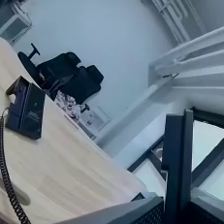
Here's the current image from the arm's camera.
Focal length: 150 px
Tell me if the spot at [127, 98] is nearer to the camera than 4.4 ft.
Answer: no
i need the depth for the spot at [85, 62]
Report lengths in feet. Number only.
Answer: 9.1
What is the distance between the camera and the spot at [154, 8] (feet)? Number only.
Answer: 8.8
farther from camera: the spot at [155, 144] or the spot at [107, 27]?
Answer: spot at [107, 27]
